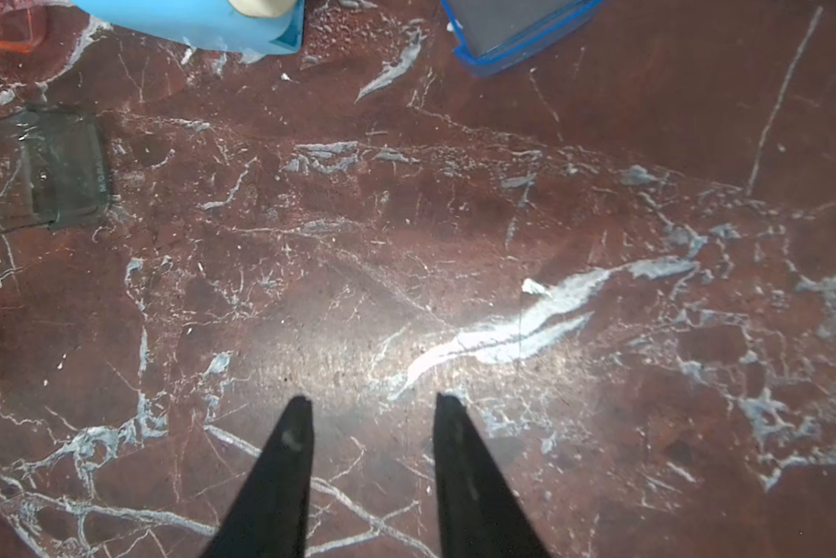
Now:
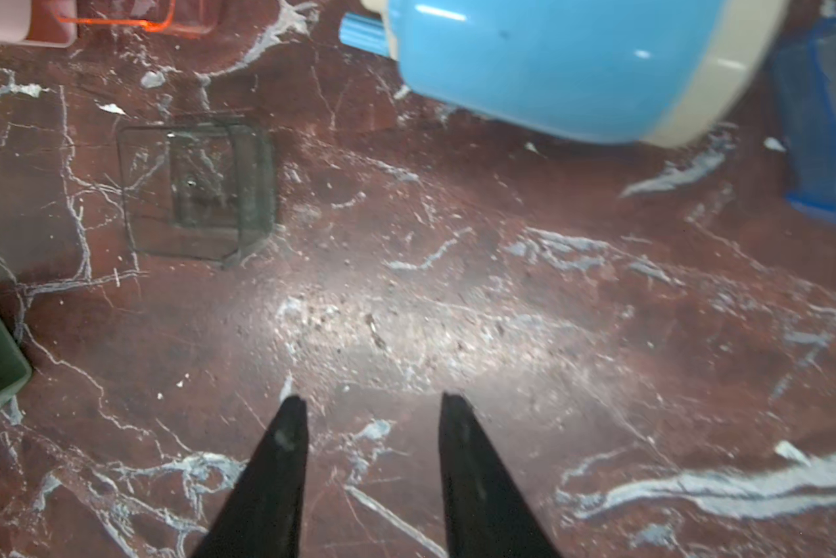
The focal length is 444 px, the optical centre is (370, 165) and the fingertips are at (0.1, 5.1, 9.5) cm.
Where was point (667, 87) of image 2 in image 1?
out of view
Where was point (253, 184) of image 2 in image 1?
[88, 164]
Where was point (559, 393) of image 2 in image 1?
[351, 285]
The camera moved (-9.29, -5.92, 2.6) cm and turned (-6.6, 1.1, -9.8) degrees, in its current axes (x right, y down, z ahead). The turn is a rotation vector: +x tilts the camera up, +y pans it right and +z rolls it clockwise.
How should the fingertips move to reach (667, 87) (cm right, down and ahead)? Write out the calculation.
Match in image 1: out of view, so can't triangulate
Depth ≈ 8.3 cm
Right of the camera = (x − centre x) × depth / focal length = (667 − 370) × 8.3 / 444 = 5.6 cm
Down from the camera = (y − centre y) × depth / focal length = (87 − 165) × 8.3 / 444 = -1.5 cm
From the fingertips = (right, down, depth) − fingertips = (5.6, -1.5, 8.3) − (0.1, 5.1, 9.5) = (5.5, -6.6, -1.2) cm
Is that point where the fingertips would close? no
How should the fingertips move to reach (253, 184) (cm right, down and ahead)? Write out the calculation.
Match in image 1: (88, 164)
Lens distortion: small
Corrected for the turn = (88, 164) rotated by (6.6, -1.1, 9.8) degrees = (81, 62)
Disparity in x = 81 − 253 = -172 px
Pixels from centre = 81 − 370 = -289 px
Depth = (focal length × move right − pixels from centre × move ahead) / disparity = (444 × (-9.29) − (-289) × 2.6) / (-172) = (-4124.76 − (-751.4)) / (-172) = -3373.36 / (-172) = 19.6 cm
Right of the camera = (x − centre x) × depth / focal length = (253 − 370) × 19.6 / 444 = -5.2 cm
Down from the camera = (y − centre y) × depth / focal length = (184 − 165) × 19.6 / 444 = 0.8 cm
From the fingertips = (right, down, depth) − fingertips = (-5.2, 0.8, 19.6) − (0.1, 5.1, 9.5) = (-5.3, -4.3, 10.1) cm
Is that point where the fingertips would close? no
